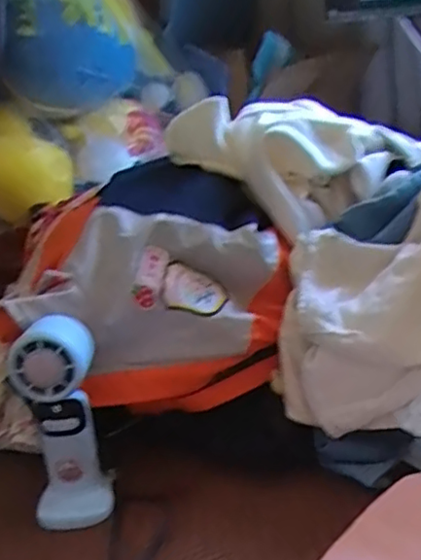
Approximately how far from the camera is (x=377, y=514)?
1.481ft

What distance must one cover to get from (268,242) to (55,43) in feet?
1.78

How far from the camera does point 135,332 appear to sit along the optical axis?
0.55 metres

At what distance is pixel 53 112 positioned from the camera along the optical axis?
39.70 inches

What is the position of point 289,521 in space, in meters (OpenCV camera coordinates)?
(0.071, 0.217, 0.527)

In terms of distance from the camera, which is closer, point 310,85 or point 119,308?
point 119,308

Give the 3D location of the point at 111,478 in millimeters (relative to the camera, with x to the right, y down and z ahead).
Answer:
(-91, 181, 538)

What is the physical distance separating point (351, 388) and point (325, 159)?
238mm

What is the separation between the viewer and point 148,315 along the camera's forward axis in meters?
0.55

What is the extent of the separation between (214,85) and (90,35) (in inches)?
12.62

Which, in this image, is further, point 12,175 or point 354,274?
point 12,175

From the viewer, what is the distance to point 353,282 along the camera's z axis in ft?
1.82

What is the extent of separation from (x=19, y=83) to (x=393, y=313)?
2.218 feet

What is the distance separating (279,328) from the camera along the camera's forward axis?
554mm

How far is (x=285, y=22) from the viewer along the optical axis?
4.963 feet

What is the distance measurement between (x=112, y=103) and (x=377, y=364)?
2.509ft

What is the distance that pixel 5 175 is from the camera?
94.8 cm

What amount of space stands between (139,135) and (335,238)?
600mm

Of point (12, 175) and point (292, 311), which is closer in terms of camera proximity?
point (292, 311)

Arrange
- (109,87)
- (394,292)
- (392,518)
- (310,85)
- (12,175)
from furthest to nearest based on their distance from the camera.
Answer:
(310,85)
(109,87)
(12,175)
(394,292)
(392,518)

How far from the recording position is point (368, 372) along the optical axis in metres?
0.49

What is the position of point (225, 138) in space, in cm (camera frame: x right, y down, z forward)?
(1.5, -14.1, 64.6)

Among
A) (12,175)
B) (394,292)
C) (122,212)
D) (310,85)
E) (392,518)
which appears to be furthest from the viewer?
(310,85)
